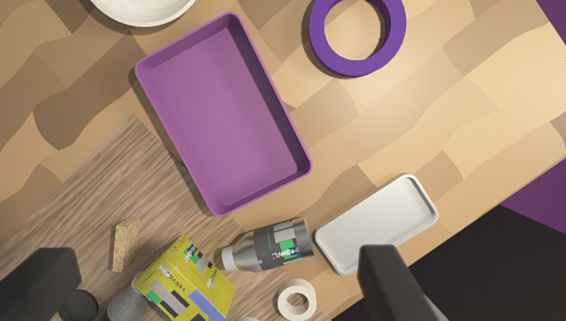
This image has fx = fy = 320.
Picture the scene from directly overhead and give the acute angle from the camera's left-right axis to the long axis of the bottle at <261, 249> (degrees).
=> 17
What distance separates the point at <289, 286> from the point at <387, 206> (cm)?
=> 16.6
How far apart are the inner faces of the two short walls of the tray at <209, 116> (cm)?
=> 19.9
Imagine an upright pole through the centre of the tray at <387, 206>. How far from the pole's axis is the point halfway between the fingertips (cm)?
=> 16.2
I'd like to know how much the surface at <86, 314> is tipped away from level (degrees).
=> 0
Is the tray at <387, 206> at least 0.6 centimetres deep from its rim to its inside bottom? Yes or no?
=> yes
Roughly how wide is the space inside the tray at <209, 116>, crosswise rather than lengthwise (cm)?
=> 13.1
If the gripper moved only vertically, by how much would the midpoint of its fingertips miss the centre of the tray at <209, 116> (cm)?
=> 6.9
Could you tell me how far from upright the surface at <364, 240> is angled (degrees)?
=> 90
